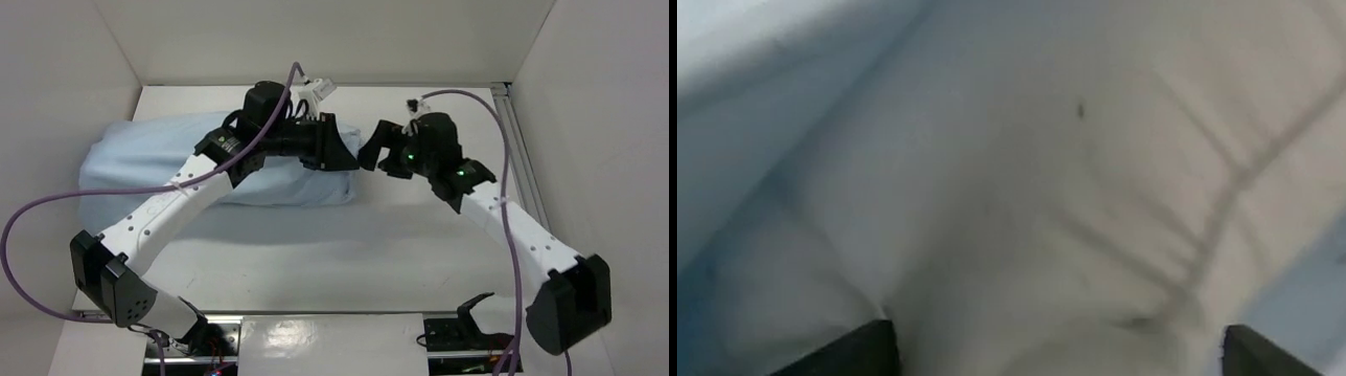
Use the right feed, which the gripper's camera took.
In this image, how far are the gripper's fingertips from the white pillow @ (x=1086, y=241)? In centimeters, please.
About 2.4 cm
